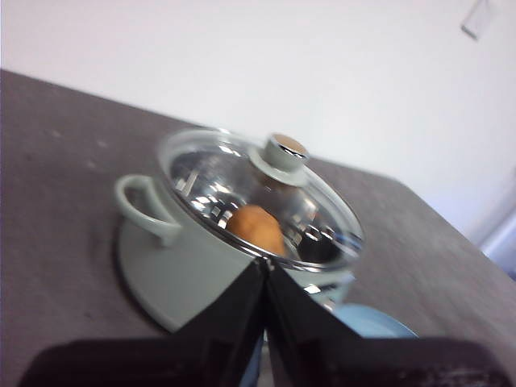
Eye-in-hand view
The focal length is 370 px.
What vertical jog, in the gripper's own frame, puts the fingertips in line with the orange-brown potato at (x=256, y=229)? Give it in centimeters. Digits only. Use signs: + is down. 9.3
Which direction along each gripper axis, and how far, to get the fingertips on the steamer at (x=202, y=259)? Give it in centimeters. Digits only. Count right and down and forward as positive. [-4.9, 8.0, 14.2]
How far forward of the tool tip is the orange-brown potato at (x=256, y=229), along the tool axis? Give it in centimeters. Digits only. 22.3
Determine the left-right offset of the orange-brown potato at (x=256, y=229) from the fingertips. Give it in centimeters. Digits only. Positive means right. -0.7
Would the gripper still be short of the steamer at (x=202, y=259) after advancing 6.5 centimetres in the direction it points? Yes.
